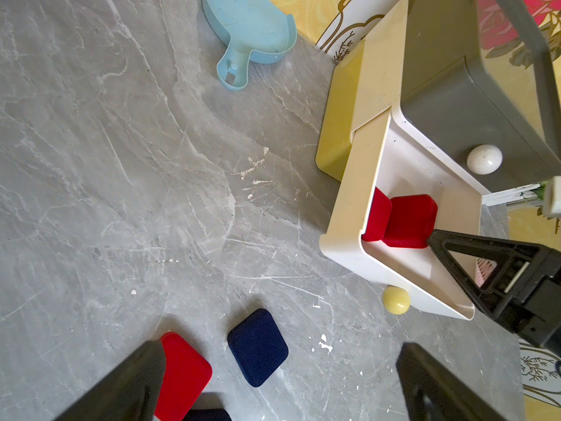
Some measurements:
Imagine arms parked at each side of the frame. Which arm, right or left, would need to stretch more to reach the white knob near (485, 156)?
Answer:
left
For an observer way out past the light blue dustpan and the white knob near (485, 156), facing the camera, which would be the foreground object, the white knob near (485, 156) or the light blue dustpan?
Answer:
the light blue dustpan
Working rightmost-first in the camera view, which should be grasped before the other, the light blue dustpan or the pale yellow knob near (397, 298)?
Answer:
the pale yellow knob
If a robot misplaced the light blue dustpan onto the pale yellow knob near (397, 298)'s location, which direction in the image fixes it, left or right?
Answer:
left
